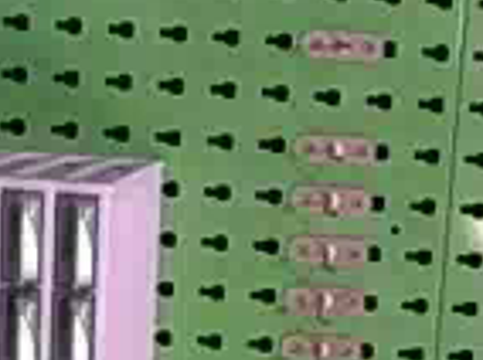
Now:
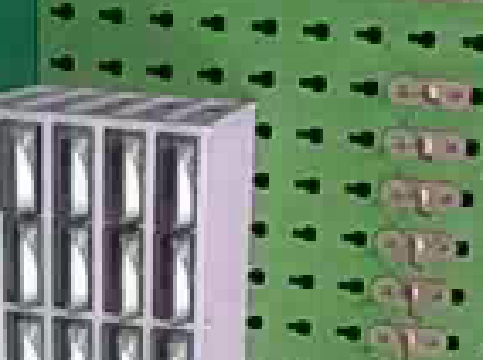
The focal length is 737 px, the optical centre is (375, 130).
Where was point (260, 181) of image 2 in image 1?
[166, 240]
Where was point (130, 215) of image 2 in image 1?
[27, 277]
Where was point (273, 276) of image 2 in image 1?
[180, 337]
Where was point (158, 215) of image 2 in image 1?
[56, 276]
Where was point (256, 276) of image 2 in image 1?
[163, 338]
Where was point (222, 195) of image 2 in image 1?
[125, 252]
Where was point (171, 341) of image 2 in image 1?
out of view
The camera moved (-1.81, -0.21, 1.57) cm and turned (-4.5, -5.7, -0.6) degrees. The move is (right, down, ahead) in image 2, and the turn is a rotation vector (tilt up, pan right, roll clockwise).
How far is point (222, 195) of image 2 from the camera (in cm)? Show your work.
Match in image 1: (125, 252)
Lens distortion: small
Corrected for the turn = (125, 252) rotated by (4.5, 5.7, 0.6) degrees = (205, 188)
Parallax in x = 205 - 222 = -17 px
Pixels from centre = 205 - 375 = -170 px
Depth = (focal length × move right - pixels from centre × move ahead) / parallax = (737 × (-1.81) - (-170) × 1.57) / (-17) = (-1333.97 - (-266.9)) / (-17) = -1067.07 / (-17) = 62.8 cm
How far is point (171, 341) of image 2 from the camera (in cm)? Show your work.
Match in image 1: out of view, so can't triangulate
Estimated depth ≈ 58.7 cm
